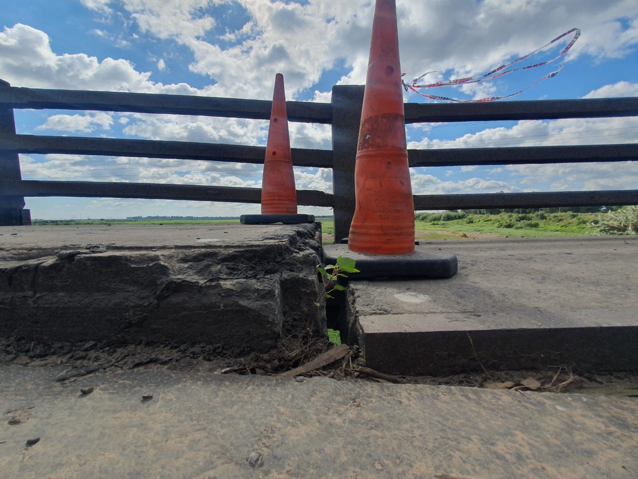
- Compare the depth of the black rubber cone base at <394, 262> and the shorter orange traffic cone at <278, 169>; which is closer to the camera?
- the black rubber cone base
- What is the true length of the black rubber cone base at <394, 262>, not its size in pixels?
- 39.1 cm
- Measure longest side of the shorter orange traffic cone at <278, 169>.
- 79.0 cm
